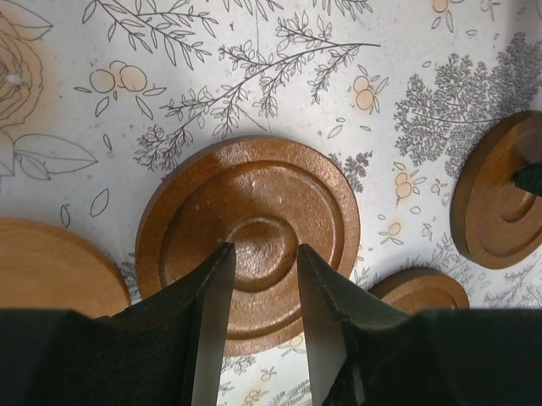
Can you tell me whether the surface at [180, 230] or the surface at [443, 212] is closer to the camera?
the surface at [180, 230]
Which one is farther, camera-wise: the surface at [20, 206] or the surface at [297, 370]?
the surface at [297, 370]
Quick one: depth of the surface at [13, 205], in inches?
approx. 4.6 in
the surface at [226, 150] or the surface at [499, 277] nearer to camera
the surface at [226, 150]
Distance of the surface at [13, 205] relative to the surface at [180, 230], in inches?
approx. 2.4 in
